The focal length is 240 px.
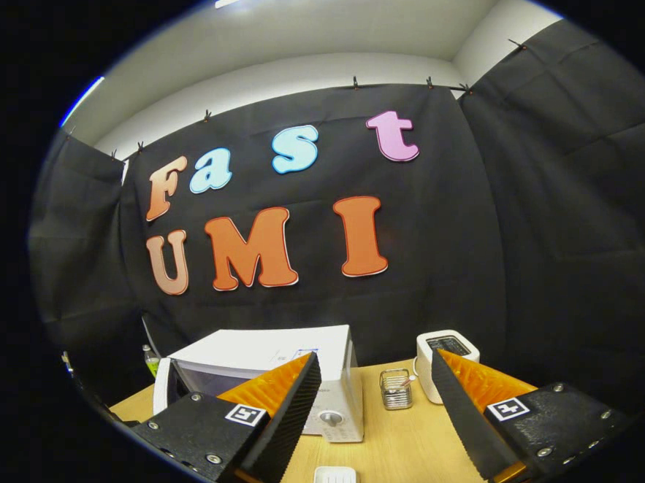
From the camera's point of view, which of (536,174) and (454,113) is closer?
(536,174)

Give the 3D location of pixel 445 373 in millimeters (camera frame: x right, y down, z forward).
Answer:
(67, 87, 100)

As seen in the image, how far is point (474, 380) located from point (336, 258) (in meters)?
0.696

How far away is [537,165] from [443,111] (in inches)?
20.16

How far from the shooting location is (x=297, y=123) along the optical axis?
857 millimetres

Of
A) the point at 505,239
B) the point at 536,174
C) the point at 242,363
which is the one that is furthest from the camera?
the point at 505,239

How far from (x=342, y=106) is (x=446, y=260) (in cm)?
83.1

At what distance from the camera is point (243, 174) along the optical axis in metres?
0.861

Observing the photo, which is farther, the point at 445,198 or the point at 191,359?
the point at 445,198

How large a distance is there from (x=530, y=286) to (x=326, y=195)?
0.820 m

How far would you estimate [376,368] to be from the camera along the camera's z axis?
642 mm

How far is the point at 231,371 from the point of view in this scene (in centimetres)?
34.3

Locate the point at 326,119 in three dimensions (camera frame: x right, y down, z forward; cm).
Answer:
(-0.9, -56.9, 84.3)

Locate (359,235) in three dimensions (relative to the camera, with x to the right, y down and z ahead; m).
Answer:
(0.123, -0.024, 0.770)

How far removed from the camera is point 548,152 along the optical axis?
43.3 cm

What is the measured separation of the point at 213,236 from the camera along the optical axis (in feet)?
2.791

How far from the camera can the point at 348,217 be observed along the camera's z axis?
781 millimetres

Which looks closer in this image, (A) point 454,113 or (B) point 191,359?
(B) point 191,359

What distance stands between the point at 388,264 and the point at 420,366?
38.7 centimetres

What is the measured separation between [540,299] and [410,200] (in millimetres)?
622

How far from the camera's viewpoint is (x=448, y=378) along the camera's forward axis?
9.5cm

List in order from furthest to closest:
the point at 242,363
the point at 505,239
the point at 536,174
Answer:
the point at 505,239 → the point at 536,174 → the point at 242,363

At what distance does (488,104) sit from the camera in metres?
0.655
